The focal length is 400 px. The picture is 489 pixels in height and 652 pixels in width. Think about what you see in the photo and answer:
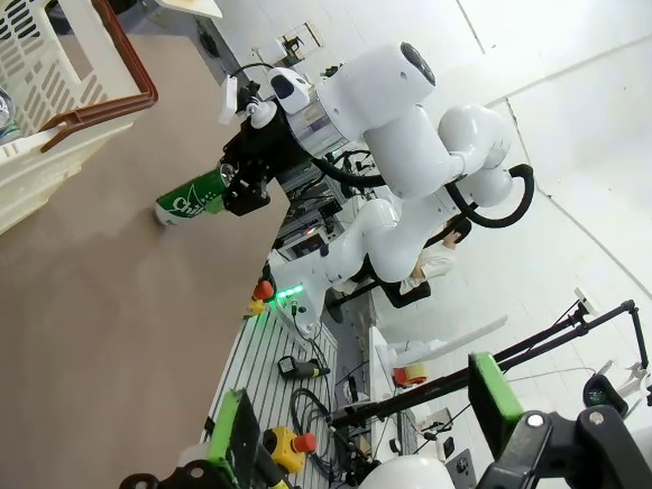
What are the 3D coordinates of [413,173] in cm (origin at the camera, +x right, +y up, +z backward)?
(11.1, 9.2, -50.6)

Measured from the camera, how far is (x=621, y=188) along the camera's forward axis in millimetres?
3265

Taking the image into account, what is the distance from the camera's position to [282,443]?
74.0 centimetres

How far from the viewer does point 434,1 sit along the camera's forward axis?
10.806 ft

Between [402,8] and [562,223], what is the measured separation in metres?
2.60

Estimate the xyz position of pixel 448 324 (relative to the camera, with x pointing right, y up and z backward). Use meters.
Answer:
(1.103, -0.720, -3.496)

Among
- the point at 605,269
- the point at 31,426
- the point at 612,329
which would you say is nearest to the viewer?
the point at 31,426

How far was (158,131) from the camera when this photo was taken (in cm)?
66.2

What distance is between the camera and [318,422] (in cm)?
99.8

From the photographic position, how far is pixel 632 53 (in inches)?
118.73

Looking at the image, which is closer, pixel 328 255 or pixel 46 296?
pixel 46 296

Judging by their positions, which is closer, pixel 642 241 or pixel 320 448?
pixel 320 448

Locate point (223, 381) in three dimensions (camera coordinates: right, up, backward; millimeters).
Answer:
(-207, -273, -764)

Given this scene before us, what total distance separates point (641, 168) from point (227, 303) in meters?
4.35

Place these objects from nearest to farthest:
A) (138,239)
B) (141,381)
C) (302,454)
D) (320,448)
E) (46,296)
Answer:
(46,296) < (141,381) < (138,239) < (302,454) < (320,448)

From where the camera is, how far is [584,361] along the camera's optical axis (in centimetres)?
234.8

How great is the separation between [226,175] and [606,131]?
14.997ft

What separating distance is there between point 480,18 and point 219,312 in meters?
3.87

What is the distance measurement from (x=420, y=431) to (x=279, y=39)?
93.08 inches

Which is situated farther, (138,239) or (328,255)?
(328,255)

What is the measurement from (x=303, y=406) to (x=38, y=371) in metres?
0.77

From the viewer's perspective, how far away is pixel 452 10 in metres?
3.30

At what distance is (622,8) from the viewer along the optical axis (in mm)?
2788
